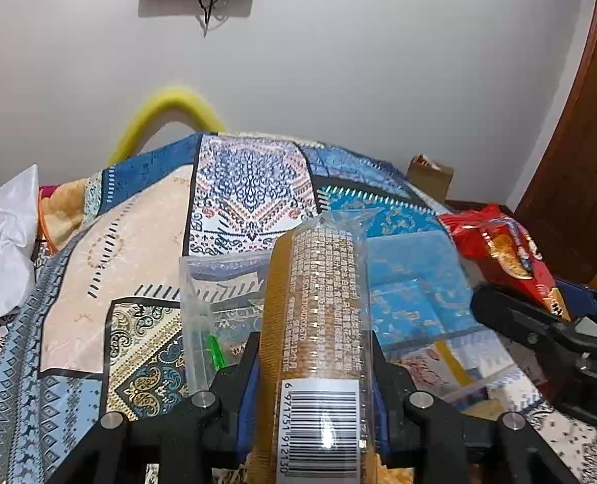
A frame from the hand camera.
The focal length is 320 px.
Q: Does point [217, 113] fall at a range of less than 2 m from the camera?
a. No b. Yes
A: b.
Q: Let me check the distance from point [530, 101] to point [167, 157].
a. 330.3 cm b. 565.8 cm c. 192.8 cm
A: c.
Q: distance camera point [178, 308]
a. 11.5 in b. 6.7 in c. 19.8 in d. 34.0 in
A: a.
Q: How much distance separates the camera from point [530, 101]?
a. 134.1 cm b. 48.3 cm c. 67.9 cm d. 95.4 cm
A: a.
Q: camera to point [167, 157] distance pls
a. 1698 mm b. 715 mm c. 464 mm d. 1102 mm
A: c.
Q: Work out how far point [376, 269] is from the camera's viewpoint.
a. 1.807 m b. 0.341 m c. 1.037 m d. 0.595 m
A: b.
